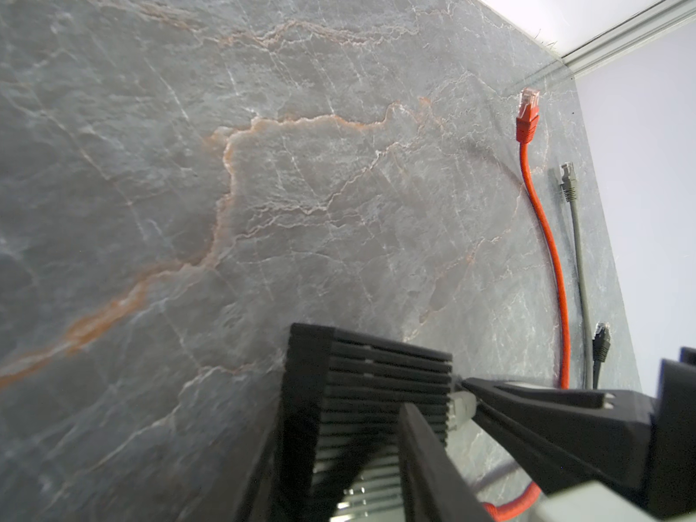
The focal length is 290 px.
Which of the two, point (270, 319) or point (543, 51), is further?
point (543, 51)

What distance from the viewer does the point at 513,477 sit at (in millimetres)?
205

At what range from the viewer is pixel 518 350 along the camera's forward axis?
0.234 meters

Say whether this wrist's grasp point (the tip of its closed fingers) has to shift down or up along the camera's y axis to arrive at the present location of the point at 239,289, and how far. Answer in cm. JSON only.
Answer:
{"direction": "up", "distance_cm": 4.0}

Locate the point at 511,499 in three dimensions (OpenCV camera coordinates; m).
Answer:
(0.107, 0.147, 0.200)

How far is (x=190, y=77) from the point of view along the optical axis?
99 millimetres

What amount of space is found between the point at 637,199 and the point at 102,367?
73.5cm

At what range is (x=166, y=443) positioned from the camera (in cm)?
8.1

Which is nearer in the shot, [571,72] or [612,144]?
[571,72]

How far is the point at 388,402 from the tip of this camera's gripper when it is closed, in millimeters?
22

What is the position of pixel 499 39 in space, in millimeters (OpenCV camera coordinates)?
(149, -205, 295)

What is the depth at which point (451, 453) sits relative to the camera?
16.7cm

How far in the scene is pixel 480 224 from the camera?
22.2cm

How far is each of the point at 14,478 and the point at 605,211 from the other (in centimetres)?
74.8

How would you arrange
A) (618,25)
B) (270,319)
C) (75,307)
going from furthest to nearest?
(618,25) > (270,319) > (75,307)

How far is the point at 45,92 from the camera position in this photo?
0.074 meters

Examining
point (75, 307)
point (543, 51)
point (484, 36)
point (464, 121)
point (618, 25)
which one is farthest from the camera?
point (618, 25)

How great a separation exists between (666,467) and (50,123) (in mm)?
213

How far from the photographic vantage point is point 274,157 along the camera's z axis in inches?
4.60

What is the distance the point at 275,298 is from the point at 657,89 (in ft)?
2.289

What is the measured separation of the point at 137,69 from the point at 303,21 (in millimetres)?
81

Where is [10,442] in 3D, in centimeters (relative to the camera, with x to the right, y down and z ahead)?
(-7.7, 3.9, 6.4)

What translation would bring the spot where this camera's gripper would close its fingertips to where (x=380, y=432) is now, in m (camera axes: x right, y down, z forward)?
(0.016, 0.005, 0.006)

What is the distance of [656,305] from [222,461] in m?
0.734

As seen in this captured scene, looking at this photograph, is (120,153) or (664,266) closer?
(120,153)

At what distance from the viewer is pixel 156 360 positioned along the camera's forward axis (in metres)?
0.083

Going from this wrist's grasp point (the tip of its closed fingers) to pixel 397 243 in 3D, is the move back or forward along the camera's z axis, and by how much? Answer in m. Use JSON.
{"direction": "forward", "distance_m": 0.064}
